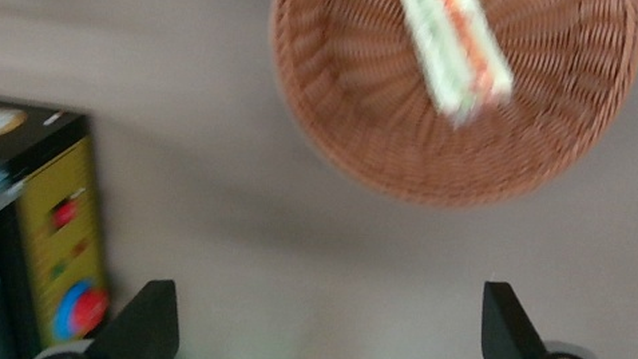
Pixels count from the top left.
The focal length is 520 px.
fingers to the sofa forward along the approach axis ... not in this picture
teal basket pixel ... not in view
